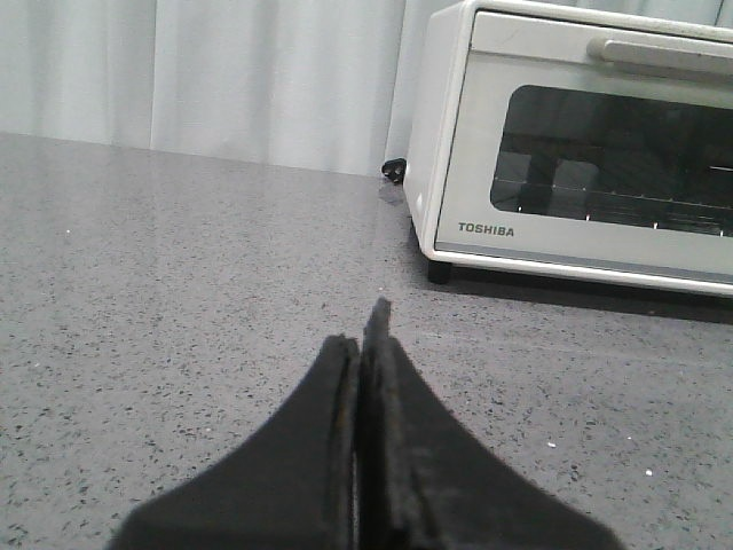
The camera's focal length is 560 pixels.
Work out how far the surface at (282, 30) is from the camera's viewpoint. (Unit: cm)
about 71.5 cm
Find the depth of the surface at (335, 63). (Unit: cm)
about 73.3 cm
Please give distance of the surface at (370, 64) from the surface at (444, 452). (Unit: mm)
about 712 mm
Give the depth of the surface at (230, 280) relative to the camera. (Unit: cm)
about 40.3 cm
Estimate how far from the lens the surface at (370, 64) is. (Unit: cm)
about 73.5 cm
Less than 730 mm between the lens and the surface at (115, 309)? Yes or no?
yes
